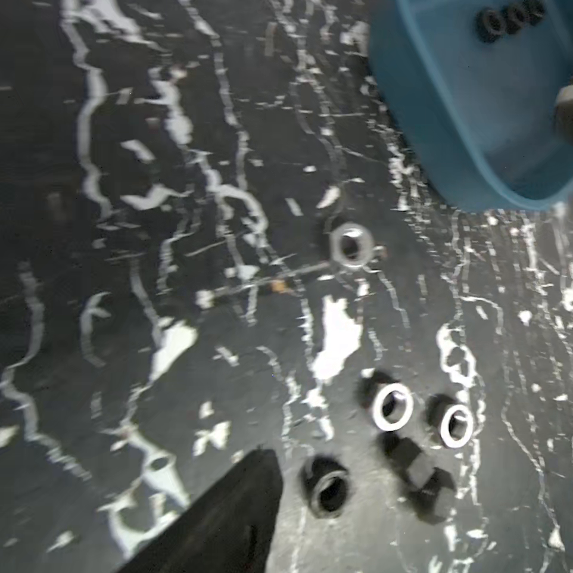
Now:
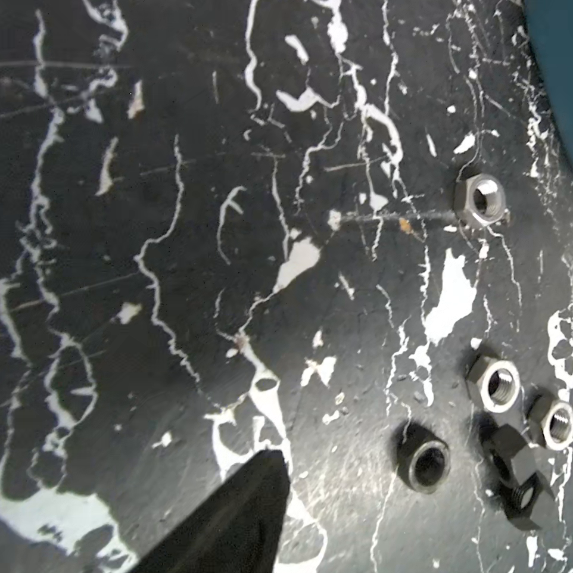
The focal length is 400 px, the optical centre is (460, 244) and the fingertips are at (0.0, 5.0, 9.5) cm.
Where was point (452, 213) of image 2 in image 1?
[326, 263]
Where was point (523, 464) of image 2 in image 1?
[420, 469]
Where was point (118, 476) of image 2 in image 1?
out of view
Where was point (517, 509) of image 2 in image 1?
[427, 507]
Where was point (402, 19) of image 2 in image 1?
[245, 98]
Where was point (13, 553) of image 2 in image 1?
out of view
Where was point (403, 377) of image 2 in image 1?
[299, 421]
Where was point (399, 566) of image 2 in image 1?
out of view
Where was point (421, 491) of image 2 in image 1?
[329, 516]
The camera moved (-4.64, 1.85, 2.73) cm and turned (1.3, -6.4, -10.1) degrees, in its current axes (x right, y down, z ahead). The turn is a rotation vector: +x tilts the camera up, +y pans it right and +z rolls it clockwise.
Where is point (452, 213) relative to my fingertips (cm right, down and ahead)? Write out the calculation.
In image 1: (326, 263)
Lens distortion: small
With the camera's turn undone = (326, 263) rotated by (-1.3, 6.4, 10.1) degrees = (372, 252)
Parallax in x = 372 - 452 = -80 px
Pixels from centre = 372 - 460 = -88 px
Depth = (focal length × move right - pixels from centre × move ahead) / parallax = (400 × (-4.64) - (-88) × 2.73) / (-80) = (-1856 - (-240.24)) / (-80) = -1615.76 / (-80) = 20.2 cm
Right of the camera = (x - centre x) × depth / focal length = (452 - 460) × 20.2 / 400 = -0.4 cm
Down from the camera = (y - centre y) × depth / focal length = (213 - 244) × 20.2 / 400 = -1.6 cm
Offset = (right, down, depth) - fingertips = (-0.4, -1.6, 20.2) - (0.0, 5.0, 9.5) = (-0.4, -6.6, 10.7) cm
Between the fingers? no
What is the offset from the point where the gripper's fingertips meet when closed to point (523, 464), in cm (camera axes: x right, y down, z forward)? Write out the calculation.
In image 1: (420, 469)
Lens distortion: small
With the camera's turn undone = (420, 469) rotated by (-1.3, 6.4, 10.1) degrees = (425, 472)
Parallax in x = 425 - 523 = -98 px
Pixels from centre = 425 - 460 = -35 px
Depth = (focal length × move right - pixels from centre × move ahead) / parallax = (400 × (-4.64) - (-35) × 2.73) / (-98) = (-1856 - (-95.55)) / (-98) = -1760.45 / (-98) = 18.0 cm
Right of the camera ≈ 2.8 cm
Down from the camera ≈ 9.3 cm
Offset = (right, down, depth) - fingertips = (2.8, 9.3, 18.0) - (0.0, 5.0, 9.5) = (2.8, 4.3, 8.5) cm
Between the fingers? no
